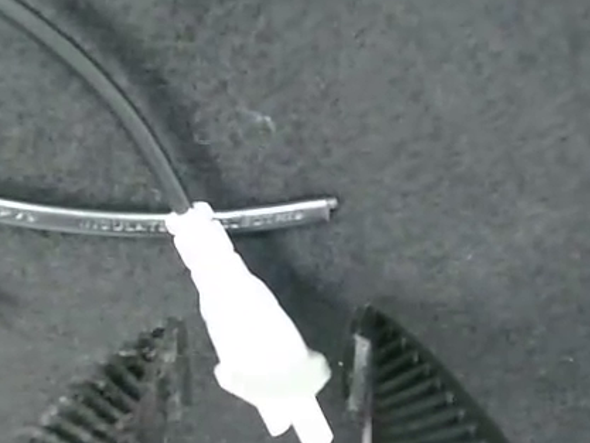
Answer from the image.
[request] dist the white plug at column 246, row 323 to the surface at column 505, row 405?
[reply] ~6.4cm.
[request] Estimate depth: the surface at column 203, row 203.
[reply] ~11.9cm.
[request] How far into the scene is the black counter at column 500, row 89, counting from the camera?
[reply] ~11.3cm.
[request] Relative to the camera, is the surface at column 505, row 405 farther off than the white plug at column 246, row 323? Write 1 for yes and 0 for no.
[reply] 1
